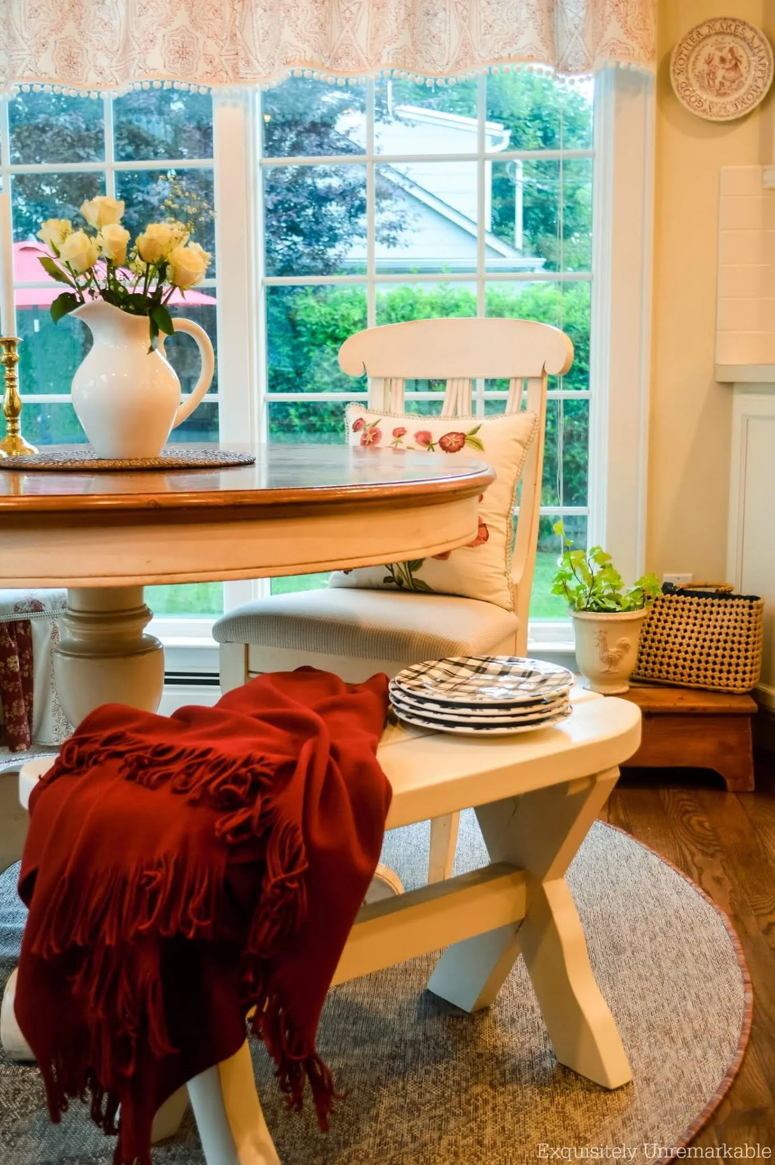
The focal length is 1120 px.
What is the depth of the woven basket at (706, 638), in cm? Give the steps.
Edge pixels: (641, 629), (762, 645)
Real size ≈ 31.3 cm
Size in pixels = √((762 - 641)² + (645 - 629)²) = 122 px
Depth = focal length × real size / size in pixels = 1120 × 31.3 / 122 = 287.3 cm
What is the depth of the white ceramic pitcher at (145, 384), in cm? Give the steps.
Edge pixels: (108, 303), (108, 458)
Real size ≈ 23.8 cm
Size in pixels = 458 - 303 = 155 px
Depth = focal length × real size / size in pixels = 1120 × 23.8 / 155 = 172.0 cm
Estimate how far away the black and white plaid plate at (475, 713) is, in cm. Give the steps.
Edge pixels: (391, 707), (568, 715)
Real size ≈ 22.1 cm
Size in pixels = √((568 - 391)² + (715 - 707)²) = 177 px
Depth = focal length × real size / size in pixels = 1120 × 22.1 / 177 = 139.8 cm
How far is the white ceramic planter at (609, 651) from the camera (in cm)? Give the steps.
Edge pixels: (609, 612), (609, 695)
Real size ≈ 20.8 cm
Size in pixels = 695 - 612 = 83 px
Depth = focal length × real size / size in pixels = 1120 × 20.8 / 83 = 280.7 cm
